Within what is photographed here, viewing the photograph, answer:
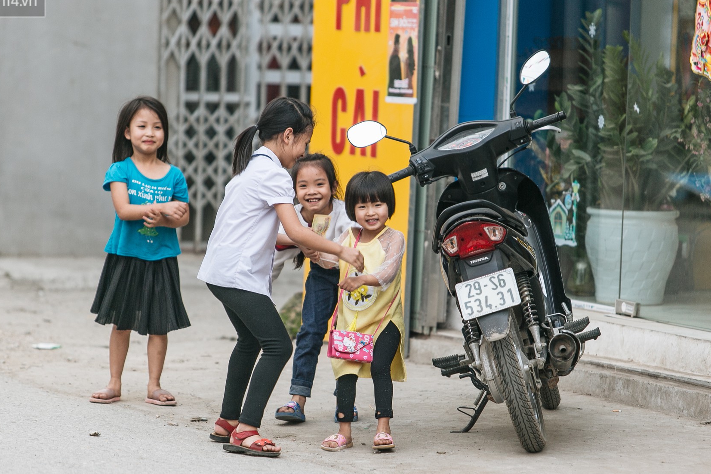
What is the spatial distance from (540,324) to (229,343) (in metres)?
6.10

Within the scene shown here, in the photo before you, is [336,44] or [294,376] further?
[336,44]

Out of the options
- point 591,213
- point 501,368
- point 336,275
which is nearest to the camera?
point 501,368

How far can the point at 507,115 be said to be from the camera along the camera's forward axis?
44.2 feet

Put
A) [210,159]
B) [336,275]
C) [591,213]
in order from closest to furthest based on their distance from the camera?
[336,275] < [591,213] < [210,159]

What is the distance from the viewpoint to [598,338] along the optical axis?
40.2ft

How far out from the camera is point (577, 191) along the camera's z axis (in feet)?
43.9

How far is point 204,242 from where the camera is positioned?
2304 cm

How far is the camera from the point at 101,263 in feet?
68.7

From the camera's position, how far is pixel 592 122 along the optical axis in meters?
13.2

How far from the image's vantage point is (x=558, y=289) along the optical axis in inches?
393

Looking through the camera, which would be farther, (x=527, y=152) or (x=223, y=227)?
(x=527, y=152)

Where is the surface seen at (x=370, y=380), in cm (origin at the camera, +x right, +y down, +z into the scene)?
(9, 89, 1290)

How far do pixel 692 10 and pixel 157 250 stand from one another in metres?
3.40

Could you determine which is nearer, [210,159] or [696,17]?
[696,17]

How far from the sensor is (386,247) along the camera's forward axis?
944 cm

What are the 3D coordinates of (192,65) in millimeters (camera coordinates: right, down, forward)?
(-1756, -1839, 22405)

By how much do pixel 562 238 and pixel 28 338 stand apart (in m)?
3.95

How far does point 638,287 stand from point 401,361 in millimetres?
3271

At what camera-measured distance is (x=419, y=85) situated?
13.4 metres

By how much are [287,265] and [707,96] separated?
430 inches

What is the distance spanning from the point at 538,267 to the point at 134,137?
8.45 feet

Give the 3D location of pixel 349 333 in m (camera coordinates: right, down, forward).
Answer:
(-0.03, 0.43, 9.25)
